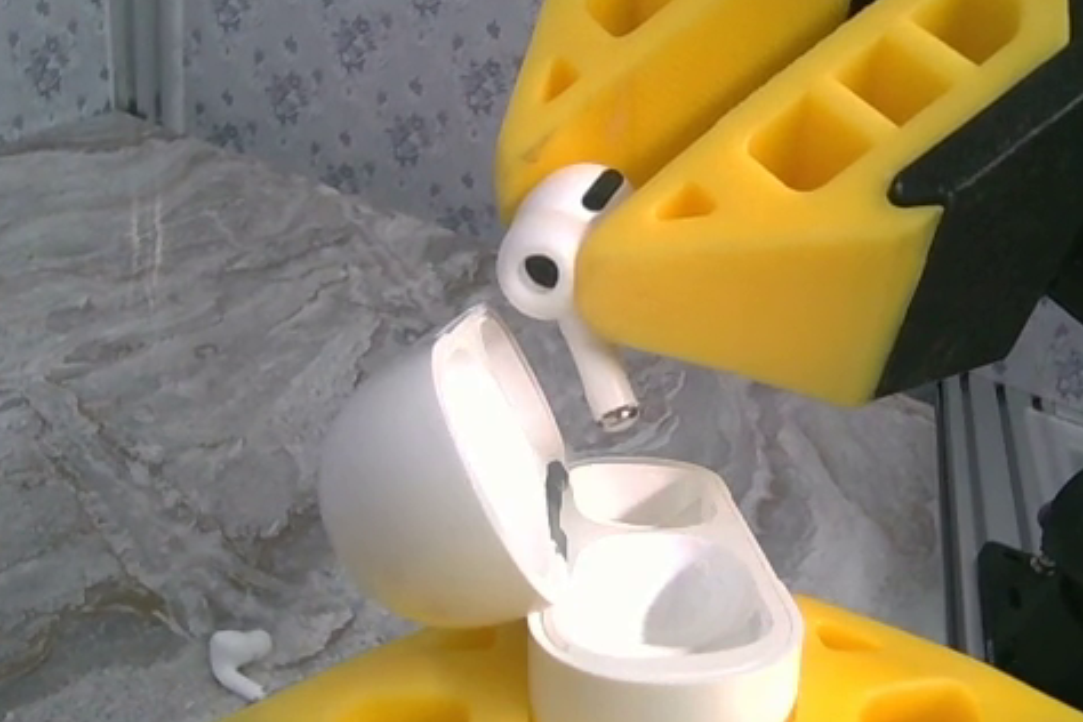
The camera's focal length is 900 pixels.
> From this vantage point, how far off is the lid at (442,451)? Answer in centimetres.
~6.0 centimetres
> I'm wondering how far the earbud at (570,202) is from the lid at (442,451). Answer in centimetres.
~5.0 centimetres
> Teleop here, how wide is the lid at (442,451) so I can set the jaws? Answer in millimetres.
~21 millimetres
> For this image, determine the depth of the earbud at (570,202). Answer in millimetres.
~105 millimetres
